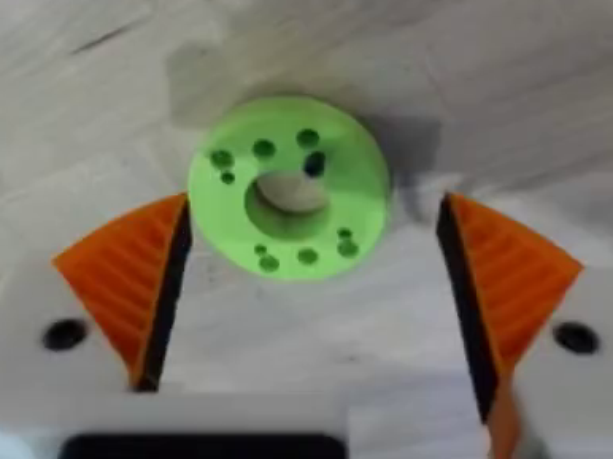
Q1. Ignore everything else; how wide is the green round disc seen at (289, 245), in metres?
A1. 0.087 metres wide.

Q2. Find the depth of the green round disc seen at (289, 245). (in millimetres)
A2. Roughly 262 millimetres.

